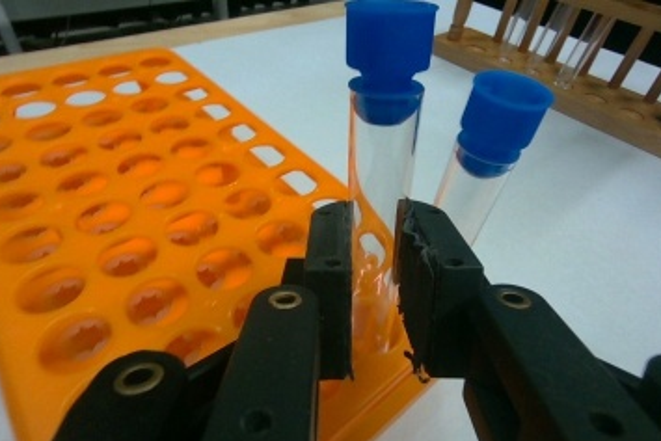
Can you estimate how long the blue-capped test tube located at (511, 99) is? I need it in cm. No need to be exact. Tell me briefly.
3 cm end to end.
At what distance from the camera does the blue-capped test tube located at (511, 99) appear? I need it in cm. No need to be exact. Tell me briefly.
8 cm, roughly.
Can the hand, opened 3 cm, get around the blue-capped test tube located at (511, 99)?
yes
